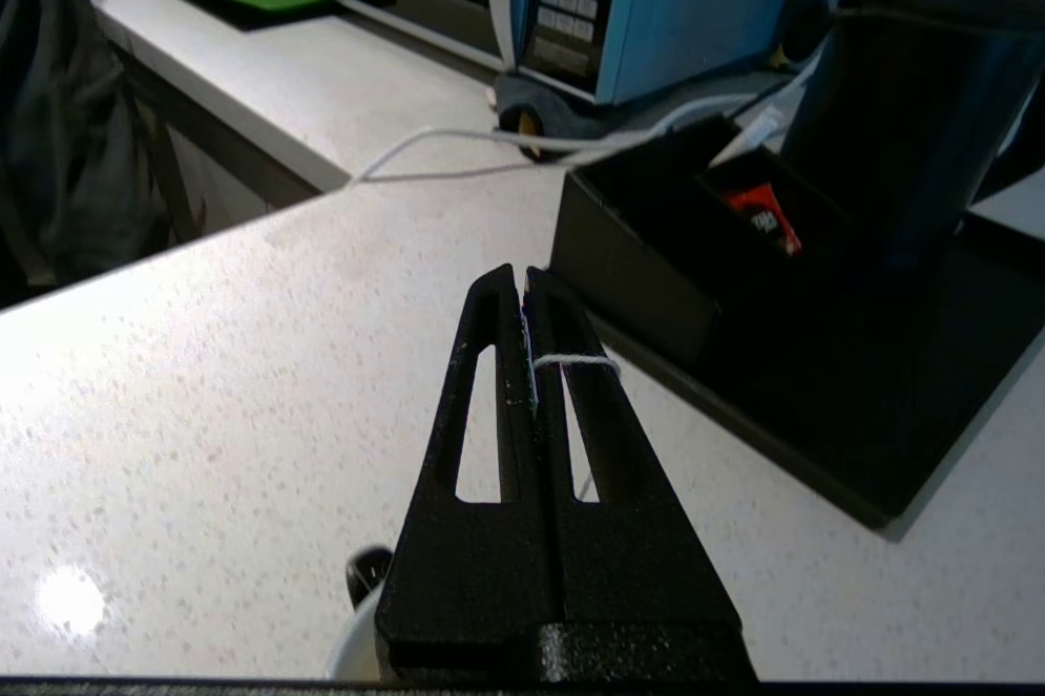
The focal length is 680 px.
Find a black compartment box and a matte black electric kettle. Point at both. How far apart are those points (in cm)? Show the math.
Black compartment box: pixel (844, 372), depth ~ 41.2 cm
Matte black electric kettle: pixel (952, 41), depth ~ 37.3 cm
Gap across the image ~ 19.0 cm
Depth gap = 41.2 - 37.3 = 3.9 cm
Total distance = sqrt(gap across the image**2 + depth gap**2) = sqrt(19.0**2 + 3.9**2) = 19.4 cm
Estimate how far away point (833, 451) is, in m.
0.365
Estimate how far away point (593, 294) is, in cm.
42.3
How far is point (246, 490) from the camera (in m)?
0.332
